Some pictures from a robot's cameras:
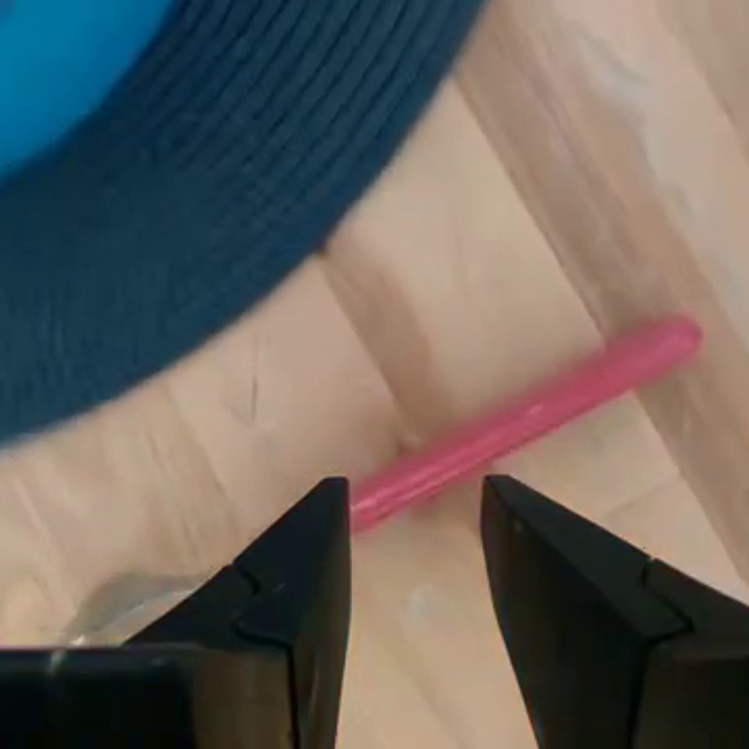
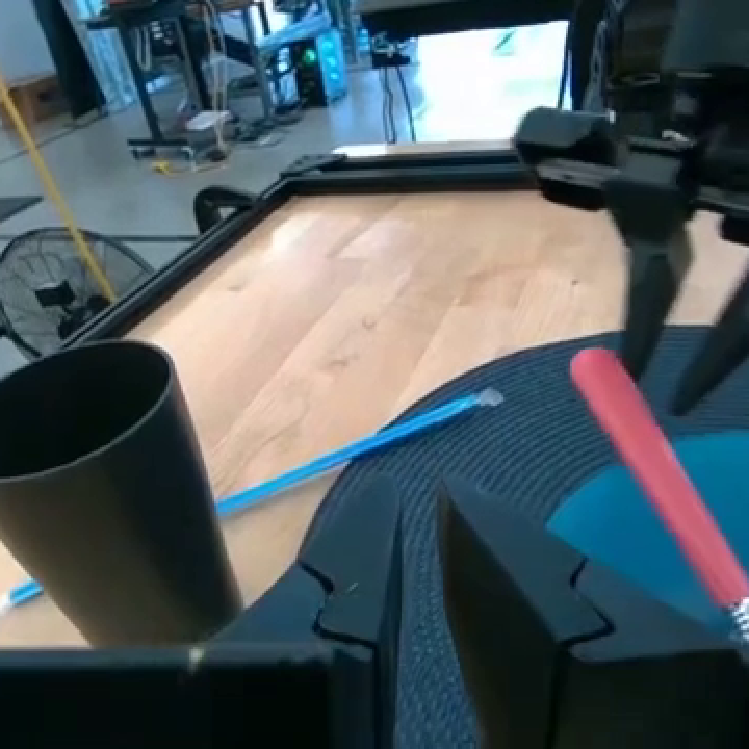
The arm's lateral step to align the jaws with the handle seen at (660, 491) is 91 millimeters to the right.
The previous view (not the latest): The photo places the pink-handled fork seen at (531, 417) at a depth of 144 millimeters.
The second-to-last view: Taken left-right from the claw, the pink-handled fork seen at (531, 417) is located 29 millimeters to the right.
